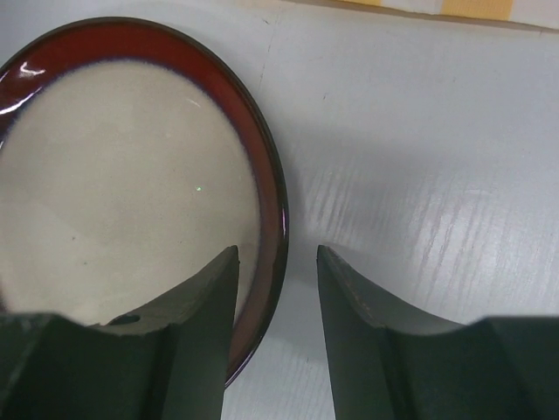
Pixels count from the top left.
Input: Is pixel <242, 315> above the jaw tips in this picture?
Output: no
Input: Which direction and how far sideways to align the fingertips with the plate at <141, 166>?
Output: left: 3in
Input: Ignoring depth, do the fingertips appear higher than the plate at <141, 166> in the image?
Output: no
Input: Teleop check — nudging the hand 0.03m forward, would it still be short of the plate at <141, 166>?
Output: yes
